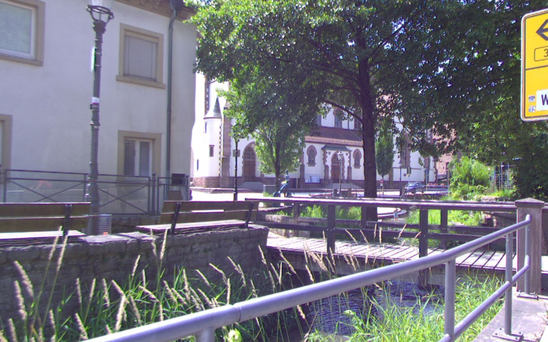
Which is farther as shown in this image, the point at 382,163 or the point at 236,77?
the point at 382,163

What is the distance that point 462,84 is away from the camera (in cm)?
1528

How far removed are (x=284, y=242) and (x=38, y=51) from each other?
812 cm

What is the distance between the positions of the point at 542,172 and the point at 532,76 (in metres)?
12.6

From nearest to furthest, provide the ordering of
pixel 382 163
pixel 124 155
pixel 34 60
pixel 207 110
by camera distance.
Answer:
pixel 34 60 < pixel 124 155 < pixel 382 163 < pixel 207 110

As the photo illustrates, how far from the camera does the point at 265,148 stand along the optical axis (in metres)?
27.3

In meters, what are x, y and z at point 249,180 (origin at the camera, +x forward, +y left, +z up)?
(57.28, 3.02, -1.12)

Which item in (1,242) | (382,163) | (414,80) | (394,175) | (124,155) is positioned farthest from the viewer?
(394,175)

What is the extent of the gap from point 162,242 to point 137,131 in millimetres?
7989

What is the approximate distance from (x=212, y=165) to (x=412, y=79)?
42.1 metres

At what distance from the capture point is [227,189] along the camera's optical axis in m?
50.4

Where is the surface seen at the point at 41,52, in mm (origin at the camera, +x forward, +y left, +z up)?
(11927, 5776, 2892)

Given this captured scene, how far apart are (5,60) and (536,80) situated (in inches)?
457

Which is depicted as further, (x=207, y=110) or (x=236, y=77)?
(x=207, y=110)

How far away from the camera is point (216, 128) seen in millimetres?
56168

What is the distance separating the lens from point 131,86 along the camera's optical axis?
13.4 meters

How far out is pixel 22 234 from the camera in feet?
17.2

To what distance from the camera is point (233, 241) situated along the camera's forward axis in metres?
7.25

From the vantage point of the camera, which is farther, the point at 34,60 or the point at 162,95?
the point at 162,95

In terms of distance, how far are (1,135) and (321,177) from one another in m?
53.5

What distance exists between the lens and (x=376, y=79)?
15605 mm

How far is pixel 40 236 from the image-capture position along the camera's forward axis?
5246mm

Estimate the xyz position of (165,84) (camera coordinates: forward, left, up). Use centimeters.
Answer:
(1399, 326, 256)
